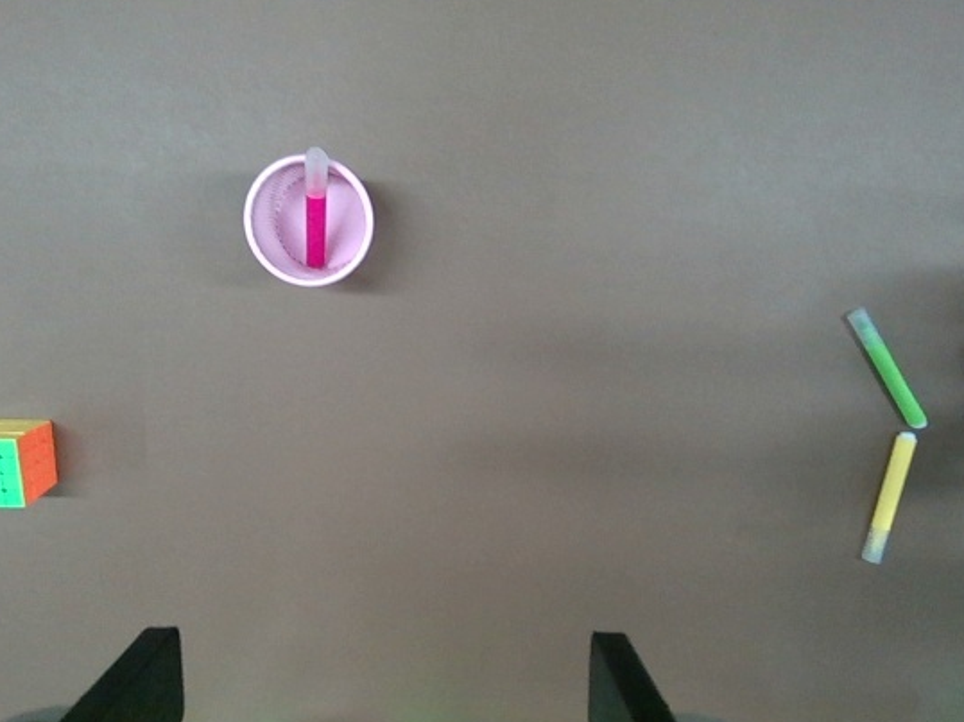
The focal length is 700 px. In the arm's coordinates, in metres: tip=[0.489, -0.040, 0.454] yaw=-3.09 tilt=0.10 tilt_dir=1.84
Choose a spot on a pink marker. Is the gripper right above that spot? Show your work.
Pink marker: pixel (314, 160)
Spot straight below the gripper: (406, 383)
Offset right in the picture ≈ -0.056 m
Offset up in the picture ≈ 0.170 m
Picture right, in the arm's axes = (cos(yaw), sin(yaw)) = (cos(-3.09), sin(-3.09)) = (-0.999, -0.052)
Picture up, in the arm's axes = (-sin(yaw), cos(yaw)) = (0.052, -0.999)
Move = offset right × picture right + offset up × picture up = -0.056 × (-0.999, -0.052) + 0.170 × (0.052, -0.999) = (0.065, -0.167) m
Target = tip + move = (0.489, -0.040) + (0.065, -0.167) = (0.554, -0.207) m
Distance to move = √(0.065² + (-0.167)²) = 0.179 m
Lined up (within 0.02 m)? 0.179 ≥ 0.02, so no
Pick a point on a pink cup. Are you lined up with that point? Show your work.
Pink cup: pixel (267, 232)
Spot straight below the gripper: (406, 383)
Offset right in the picture ≈ -0.106 m
Offset up in the picture ≈ 0.130 m
Picture right, in the arm's axes = (cos(yaw), sin(yaw)) = (cos(-3.09), sin(-3.09)) = (-0.999, -0.052)
Picture up, in the arm's axes = (-sin(yaw), cos(yaw)) = (0.052, -0.999)
Move = offset right × picture right + offset up × picture up = -0.106 × (-0.999, -0.052) + 0.130 × (0.052, -0.999) = (0.113, -0.124) m
Target = tip + move = (0.489, -0.040) + (0.113, -0.124) = (0.602, -0.164) m
Distance to move = √(0.113² + (-0.124)²) = 0.168 m
Lined up (within 0.02 m)? 0.168 ≥ 0.02, so no
